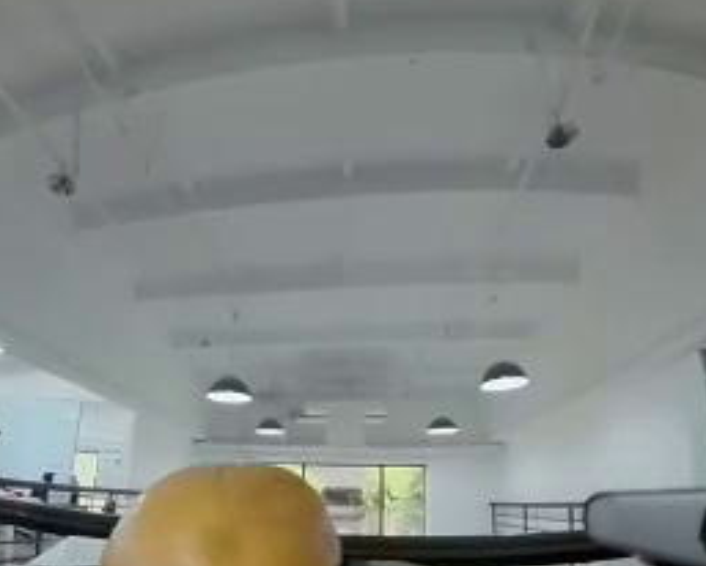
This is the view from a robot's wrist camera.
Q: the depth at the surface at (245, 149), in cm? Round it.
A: 342 centimeters
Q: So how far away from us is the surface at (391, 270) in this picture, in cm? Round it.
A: 514 centimeters
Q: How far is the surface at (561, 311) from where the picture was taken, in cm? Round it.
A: 590 centimeters
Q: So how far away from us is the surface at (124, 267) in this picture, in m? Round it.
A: 4.59 meters
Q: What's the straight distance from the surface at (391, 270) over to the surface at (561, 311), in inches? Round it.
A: 103 inches
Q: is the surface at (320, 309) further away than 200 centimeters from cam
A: yep
